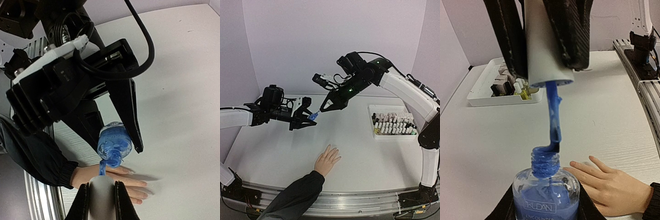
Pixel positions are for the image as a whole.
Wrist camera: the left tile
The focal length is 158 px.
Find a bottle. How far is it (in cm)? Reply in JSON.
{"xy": [114, 140], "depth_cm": 14.0}
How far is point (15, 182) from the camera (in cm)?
40.8
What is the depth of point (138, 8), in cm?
51.2
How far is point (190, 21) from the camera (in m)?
0.459
